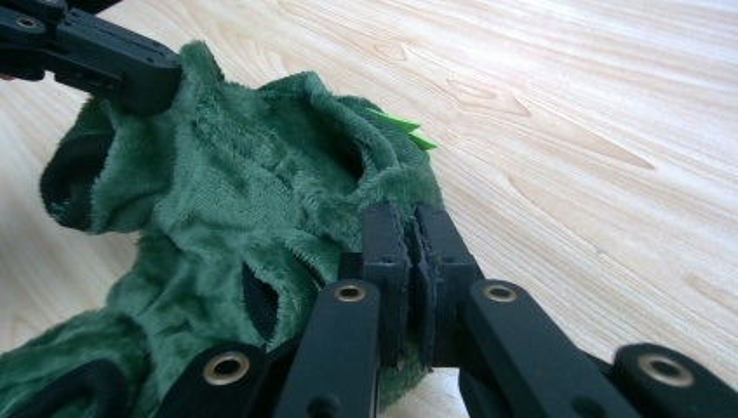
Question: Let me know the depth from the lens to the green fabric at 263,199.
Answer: Roughly 140 mm

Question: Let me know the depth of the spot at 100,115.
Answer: Roughly 159 mm

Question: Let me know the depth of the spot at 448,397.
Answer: Roughly 153 mm

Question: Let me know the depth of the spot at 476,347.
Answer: Roughly 67 mm

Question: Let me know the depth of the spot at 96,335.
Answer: Roughly 159 mm

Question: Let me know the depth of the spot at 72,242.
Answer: Roughly 224 mm

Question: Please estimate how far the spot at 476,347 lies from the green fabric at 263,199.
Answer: Roughly 97 mm

